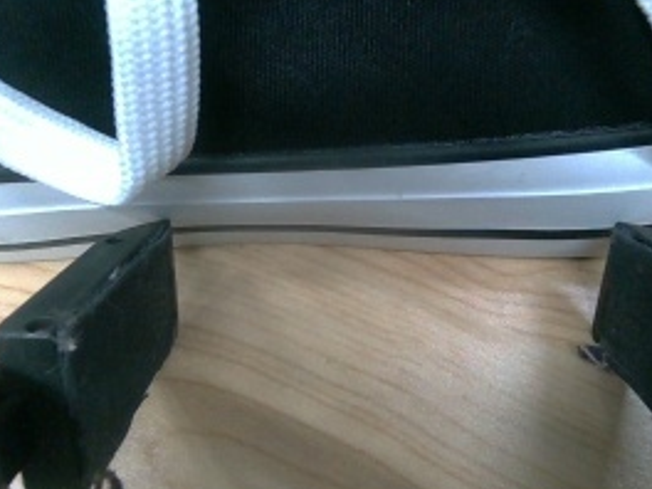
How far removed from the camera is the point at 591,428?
94 millimetres

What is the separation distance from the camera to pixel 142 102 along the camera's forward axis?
6.1 cm

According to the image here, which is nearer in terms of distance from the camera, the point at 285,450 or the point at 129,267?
the point at 129,267

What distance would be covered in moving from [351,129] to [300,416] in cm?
5.1

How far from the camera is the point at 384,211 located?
9.1 centimetres

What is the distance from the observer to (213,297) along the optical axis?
10.6cm

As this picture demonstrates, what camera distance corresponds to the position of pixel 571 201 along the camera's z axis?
90 millimetres

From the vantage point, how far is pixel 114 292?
6.8cm

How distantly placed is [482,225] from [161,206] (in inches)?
2.14

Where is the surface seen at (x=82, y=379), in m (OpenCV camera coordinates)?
(-0.028, 0.015, 0.061)

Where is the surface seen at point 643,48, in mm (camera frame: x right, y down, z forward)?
(48, -30, 80)

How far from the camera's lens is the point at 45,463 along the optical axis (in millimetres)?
62

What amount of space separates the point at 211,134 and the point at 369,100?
0.024 m

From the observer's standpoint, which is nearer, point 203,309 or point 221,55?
point 221,55

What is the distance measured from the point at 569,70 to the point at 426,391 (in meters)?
0.059

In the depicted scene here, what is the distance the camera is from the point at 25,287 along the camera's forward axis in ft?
0.352

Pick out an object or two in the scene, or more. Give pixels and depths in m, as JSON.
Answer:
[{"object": "black-and-white sneaker", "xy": [366, 193], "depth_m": 0.087}]
